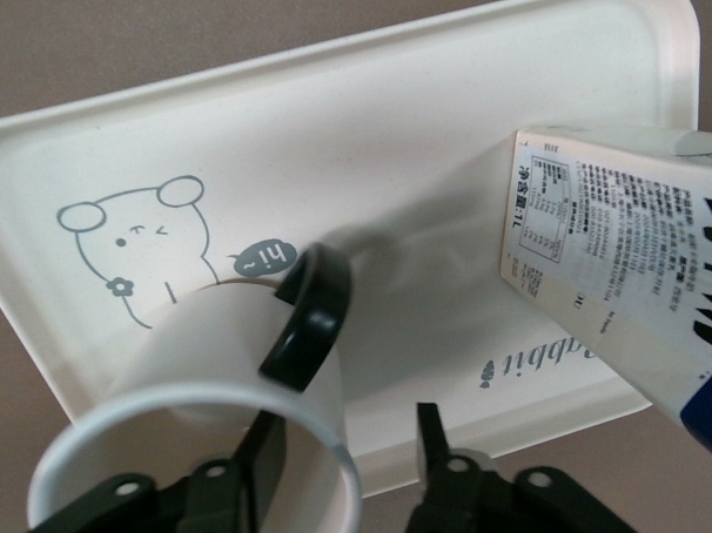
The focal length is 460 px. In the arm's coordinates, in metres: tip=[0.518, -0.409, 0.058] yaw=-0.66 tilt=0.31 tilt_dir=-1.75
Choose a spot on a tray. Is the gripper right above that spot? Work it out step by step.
Tray: pixel (364, 144)
Where the gripper would land: (351, 428)
Offset right in the picture ≈ 0.016 m
Offset up in the picture ≈ 0.092 m
Picture right, in the arm's axes = (cos(yaw), sin(yaw)) = (cos(-0.66), sin(-0.66)) = (0.790, -0.613)
Picture up, in the arm's axes = (-sin(yaw), cos(yaw)) = (0.613, 0.790)
Move = offset right × picture right + offset up × picture up = 0.016 × (0.790, -0.613) + 0.092 × (0.613, 0.790) = (0.069, 0.063) m
New position = tip + move = (0.518, -0.409) + (0.069, 0.063) = (0.587, -0.346) m
Distance to move = √(0.069² + 0.063²) = 0.093 m
Lined up (within 0.02 m)? 0.093 ≥ 0.02, so no
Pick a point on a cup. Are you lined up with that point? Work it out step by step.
Cup: pixel (176, 369)
Where the gripper would land: (351, 428)
Offset right in the picture ≈ -0.046 m
Offset up in the picture ≈ 0.046 m
Picture right, in the arm's axes = (cos(yaw), sin(yaw)) = (cos(-0.66), sin(-0.66)) = (0.790, -0.613)
Picture up, in the arm's axes = (-sin(yaw), cos(yaw)) = (0.613, 0.790)
Move = offset right × picture right + offset up × picture up = -0.046 × (0.790, -0.613) + 0.046 × (0.613, 0.790) = (-0.008, 0.065) m
New position = tip + move = (0.518, -0.409) + (-0.008, 0.065) = (0.510, -0.344) m
Distance to move = √((-0.008)² + 0.065²) = 0.065 m
Lined up (within 0.02 m)? 0.065 ≥ 0.02, so no
